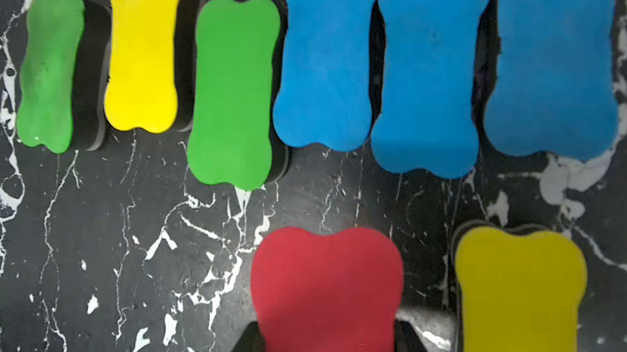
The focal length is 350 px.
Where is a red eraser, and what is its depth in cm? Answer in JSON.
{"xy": [326, 282], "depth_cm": 8.4}
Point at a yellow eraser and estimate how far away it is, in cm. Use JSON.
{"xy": [141, 96], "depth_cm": 15.8}
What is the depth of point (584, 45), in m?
0.112
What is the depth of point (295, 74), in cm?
13.8
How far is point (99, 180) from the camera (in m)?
0.189
